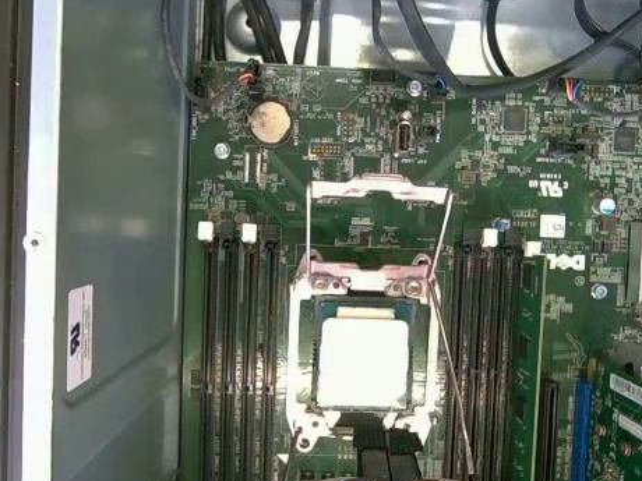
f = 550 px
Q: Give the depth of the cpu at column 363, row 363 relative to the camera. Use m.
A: The z-distance from the camera to the cpu at column 363, row 363 is 0.273 metres.
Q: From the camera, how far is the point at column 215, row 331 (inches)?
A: The z-distance from the camera to the point at column 215, row 331 is 11.1 inches.
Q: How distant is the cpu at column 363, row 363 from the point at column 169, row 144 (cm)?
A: Taking depth into account, the point at column 169, row 144 and the cpu at column 363, row 363 are 13.9 centimetres apart.
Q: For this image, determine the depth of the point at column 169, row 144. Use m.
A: Measured from the camera, the point at column 169, row 144 is 0.256 metres away.
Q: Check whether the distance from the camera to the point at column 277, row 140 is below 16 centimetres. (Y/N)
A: N
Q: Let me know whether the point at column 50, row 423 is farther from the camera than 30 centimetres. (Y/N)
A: N
